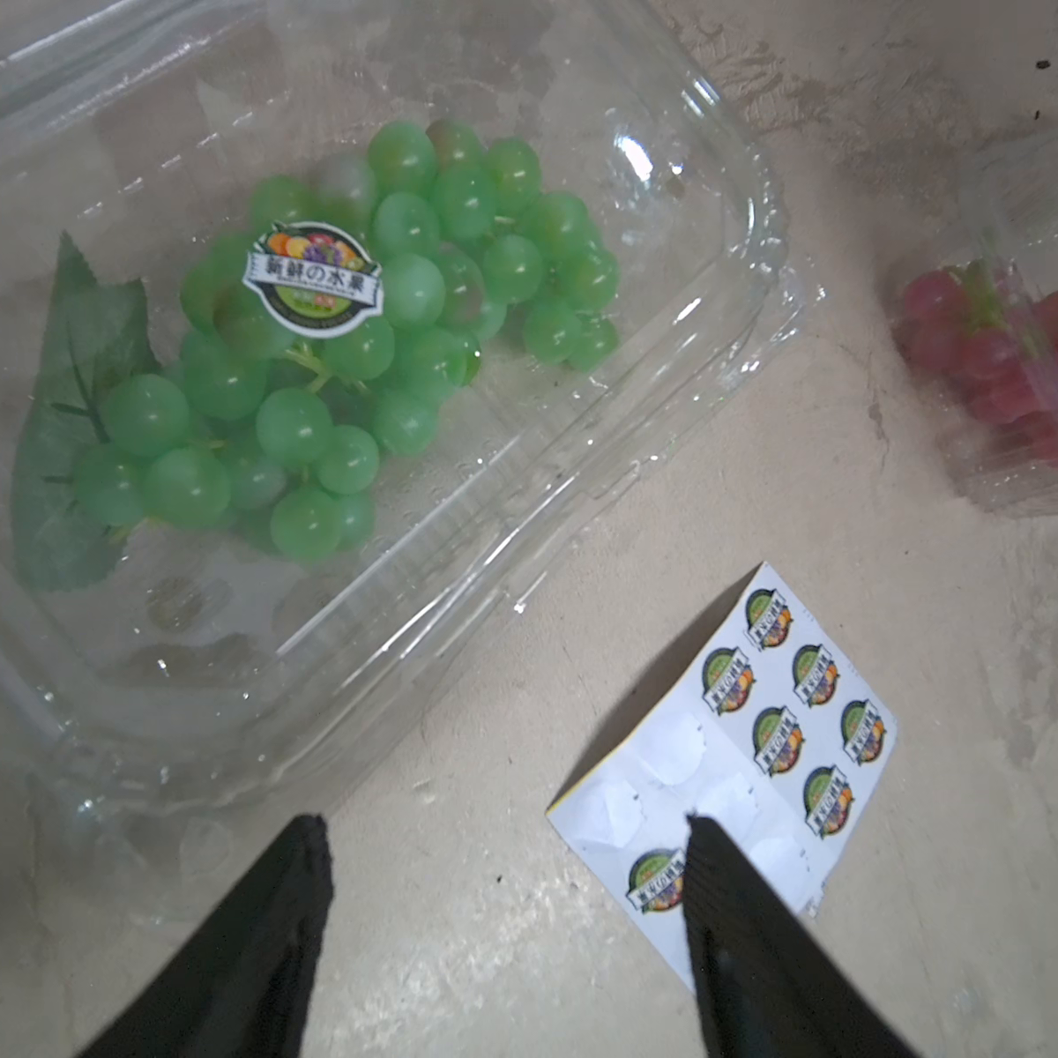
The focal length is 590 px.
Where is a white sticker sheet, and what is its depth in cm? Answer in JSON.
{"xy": [744, 732], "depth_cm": 19.9}
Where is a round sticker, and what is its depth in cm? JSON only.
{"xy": [312, 279], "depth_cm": 11.1}
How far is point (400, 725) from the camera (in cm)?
18.1
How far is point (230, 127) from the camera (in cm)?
20.2
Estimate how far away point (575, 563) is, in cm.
20.2
